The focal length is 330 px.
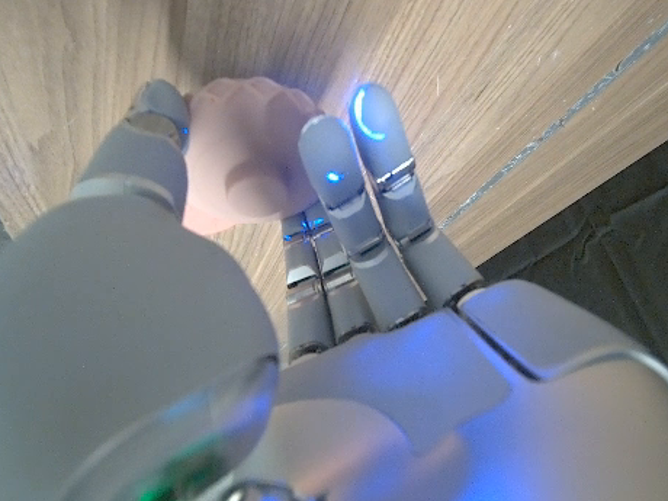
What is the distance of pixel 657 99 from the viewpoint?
34.7cm

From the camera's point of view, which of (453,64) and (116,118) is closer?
(116,118)

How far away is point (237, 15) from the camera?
17.6 centimetres

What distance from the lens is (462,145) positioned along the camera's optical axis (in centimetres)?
32.4

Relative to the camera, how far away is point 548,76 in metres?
0.272

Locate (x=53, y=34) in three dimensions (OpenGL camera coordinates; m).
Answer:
(-0.132, 0.093, -0.163)

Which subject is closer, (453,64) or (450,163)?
(453,64)

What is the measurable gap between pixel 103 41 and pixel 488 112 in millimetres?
282

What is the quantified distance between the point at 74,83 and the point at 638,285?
0.672 metres

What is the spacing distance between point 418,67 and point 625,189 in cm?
46.5

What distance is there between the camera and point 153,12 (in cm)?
16.6

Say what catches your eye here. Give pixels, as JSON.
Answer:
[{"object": "pink disc", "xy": [241, 172]}]

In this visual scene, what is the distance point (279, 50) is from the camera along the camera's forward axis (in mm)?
196

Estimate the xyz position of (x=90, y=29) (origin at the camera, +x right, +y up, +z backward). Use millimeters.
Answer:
(-116, 97, -165)

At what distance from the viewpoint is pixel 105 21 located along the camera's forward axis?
163mm

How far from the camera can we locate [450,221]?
1.517ft

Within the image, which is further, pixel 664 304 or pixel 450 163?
pixel 664 304

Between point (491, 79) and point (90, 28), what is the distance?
262 millimetres
